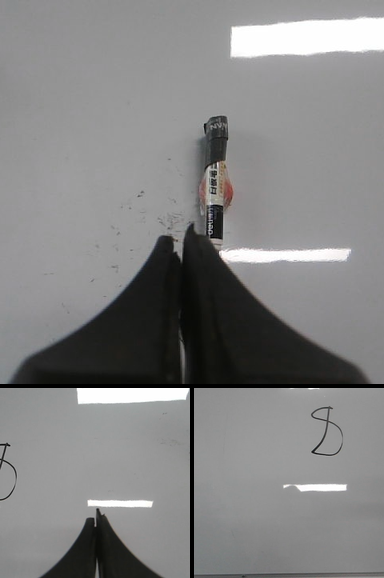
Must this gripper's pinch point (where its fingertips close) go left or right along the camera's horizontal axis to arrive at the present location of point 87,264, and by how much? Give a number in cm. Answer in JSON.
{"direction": "left", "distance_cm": 8.8}

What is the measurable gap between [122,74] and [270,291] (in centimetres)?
24.3

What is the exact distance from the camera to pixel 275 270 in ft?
1.115

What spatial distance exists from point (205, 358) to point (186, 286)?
42 millimetres

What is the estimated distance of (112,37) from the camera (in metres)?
0.391

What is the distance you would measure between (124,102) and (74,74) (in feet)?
0.191

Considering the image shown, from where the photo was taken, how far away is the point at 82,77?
38.2 cm

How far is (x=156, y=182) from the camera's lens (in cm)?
35.8

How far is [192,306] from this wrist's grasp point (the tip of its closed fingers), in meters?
0.023

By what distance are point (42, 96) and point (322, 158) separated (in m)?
0.270

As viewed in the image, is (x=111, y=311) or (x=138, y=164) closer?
(x=111, y=311)

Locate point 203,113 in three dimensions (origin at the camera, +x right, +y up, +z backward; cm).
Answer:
(1.1, 7.4, -37.1)

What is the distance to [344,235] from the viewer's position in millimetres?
346

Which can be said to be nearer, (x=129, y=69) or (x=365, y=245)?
(x=365, y=245)

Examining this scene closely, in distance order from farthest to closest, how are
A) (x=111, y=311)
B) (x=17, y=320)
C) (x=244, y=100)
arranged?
(x=244, y=100) → (x=17, y=320) → (x=111, y=311)

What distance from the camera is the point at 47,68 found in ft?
1.263

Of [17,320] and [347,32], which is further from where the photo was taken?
[347,32]

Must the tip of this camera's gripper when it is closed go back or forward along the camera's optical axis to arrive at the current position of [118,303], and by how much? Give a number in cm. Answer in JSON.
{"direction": "back", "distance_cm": 4.1}

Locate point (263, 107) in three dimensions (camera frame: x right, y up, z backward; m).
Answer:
(0.068, 0.080, -0.371)

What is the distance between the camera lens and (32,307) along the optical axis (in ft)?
1.097

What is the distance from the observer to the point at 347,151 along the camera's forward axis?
36.1cm

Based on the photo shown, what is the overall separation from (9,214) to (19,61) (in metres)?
0.154

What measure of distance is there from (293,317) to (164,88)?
0.235 m

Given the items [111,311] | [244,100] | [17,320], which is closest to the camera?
[111,311]

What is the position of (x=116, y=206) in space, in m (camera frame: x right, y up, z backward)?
(-0.068, -0.013, -0.354)

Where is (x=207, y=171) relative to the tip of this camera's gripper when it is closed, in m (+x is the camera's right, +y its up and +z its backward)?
(0.016, 0.046, -0.219)

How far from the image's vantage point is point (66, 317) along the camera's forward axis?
332 millimetres
